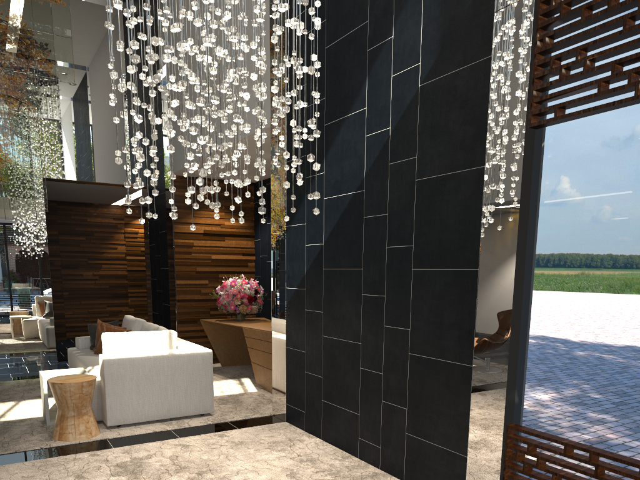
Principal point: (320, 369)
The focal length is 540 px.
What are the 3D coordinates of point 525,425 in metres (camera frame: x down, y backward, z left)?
(0.30, -2.87, -1.10)

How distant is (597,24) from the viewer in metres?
2.36

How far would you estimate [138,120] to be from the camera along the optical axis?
282cm

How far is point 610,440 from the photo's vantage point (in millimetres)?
2476

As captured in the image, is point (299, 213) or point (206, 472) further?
point (299, 213)

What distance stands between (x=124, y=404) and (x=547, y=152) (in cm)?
399

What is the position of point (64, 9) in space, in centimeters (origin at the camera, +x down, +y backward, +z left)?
(-475, -711, 337)

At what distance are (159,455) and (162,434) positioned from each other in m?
0.59

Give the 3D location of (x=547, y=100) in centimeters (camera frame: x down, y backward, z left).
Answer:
(-126, -252, -107)

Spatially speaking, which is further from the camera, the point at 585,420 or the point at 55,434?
the point at 55,434

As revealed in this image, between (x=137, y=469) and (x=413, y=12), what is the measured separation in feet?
11.7

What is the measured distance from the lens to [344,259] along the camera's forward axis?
418cm

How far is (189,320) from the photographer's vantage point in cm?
816

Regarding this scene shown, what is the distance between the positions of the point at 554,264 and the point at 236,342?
611 centimetres

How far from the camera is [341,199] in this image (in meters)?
4.15

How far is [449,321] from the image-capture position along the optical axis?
3.29 meters

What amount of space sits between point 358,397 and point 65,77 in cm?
634

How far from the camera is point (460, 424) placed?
3.28 metres

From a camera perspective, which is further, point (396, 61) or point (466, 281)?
point (396, 61)

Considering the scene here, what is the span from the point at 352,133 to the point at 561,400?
247 centimetres

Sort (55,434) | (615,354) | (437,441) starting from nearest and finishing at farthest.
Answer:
(615,354)
(437,441)
(55,434)

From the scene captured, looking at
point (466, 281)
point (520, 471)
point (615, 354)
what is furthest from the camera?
point (466, 281)

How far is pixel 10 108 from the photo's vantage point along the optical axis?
6973mm
